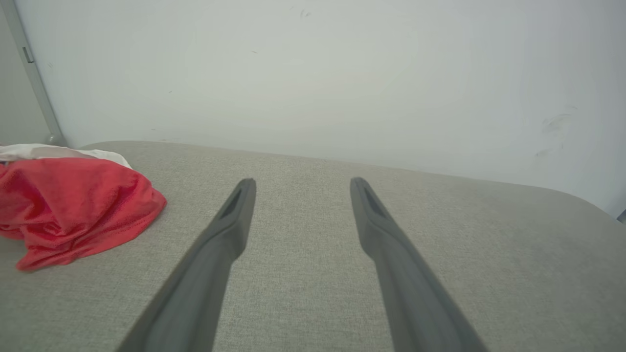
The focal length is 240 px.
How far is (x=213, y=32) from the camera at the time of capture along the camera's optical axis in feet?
1.76

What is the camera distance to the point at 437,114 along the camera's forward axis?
63.4cm

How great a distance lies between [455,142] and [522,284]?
0.49m

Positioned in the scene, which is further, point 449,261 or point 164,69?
point 164,69

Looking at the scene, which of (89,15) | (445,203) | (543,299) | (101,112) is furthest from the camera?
(101,112)

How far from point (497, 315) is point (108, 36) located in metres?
0.86

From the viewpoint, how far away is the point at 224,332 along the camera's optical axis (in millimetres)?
190

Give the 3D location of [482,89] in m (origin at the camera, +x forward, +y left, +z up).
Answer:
(0.604, -0.445, 0.207)

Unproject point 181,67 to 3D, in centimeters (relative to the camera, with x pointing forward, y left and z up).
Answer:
(57.1, 31.2, 24.7)

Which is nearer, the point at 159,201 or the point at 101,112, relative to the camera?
the point at 159,201

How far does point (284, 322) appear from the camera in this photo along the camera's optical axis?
0.20 metres

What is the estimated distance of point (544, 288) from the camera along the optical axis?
265 millimetres

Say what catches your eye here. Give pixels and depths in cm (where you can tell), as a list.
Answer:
- garment [74, 205]: 21.0 cm
- grey strip [34, 78]

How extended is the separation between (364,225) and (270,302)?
6.84 inches

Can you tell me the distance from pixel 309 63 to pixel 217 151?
0.30m

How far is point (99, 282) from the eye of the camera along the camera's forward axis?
208mm

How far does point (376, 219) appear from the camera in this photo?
8.1 centimetres

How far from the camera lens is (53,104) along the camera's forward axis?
2.006ft
